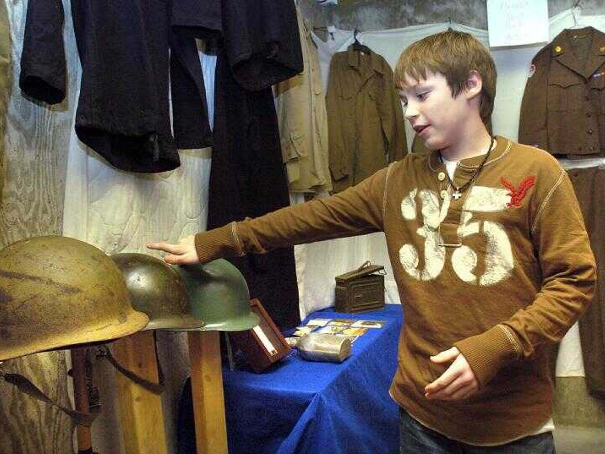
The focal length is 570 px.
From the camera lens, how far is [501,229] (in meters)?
1.23

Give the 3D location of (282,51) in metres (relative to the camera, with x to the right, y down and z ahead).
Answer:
(-0.08, -0.71, 2.28)

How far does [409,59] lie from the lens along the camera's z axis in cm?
135

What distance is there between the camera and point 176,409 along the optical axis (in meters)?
2.11

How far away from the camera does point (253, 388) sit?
1.94 meters

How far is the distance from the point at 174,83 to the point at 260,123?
542mm

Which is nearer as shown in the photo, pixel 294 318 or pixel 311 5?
pixel 294 318

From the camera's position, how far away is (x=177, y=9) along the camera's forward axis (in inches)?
73.1

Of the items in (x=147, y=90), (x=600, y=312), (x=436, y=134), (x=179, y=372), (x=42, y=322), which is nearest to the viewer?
(x=42, y=322)

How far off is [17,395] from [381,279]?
220 centimetres

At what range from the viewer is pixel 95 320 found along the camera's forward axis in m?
1.11

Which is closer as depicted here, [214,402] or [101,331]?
[101,331]

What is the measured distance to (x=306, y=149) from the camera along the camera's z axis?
2.72m

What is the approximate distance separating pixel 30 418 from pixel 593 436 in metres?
3.04

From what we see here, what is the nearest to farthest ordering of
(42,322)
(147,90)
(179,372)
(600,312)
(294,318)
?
(42,322)
(147,90)
(179,372)
(294,318)
(600,312)

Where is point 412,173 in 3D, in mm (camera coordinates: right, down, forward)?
(275, -135, 1419)

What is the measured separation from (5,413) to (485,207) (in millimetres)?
1295

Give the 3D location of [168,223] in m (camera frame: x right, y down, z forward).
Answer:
(-0.50, -0.01, 2.08)

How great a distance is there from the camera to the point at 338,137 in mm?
3249

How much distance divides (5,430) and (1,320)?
562mm

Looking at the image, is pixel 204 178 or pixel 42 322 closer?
pixel 42 322

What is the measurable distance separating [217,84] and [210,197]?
18.3 inches

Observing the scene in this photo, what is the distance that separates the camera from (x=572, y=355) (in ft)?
10.9
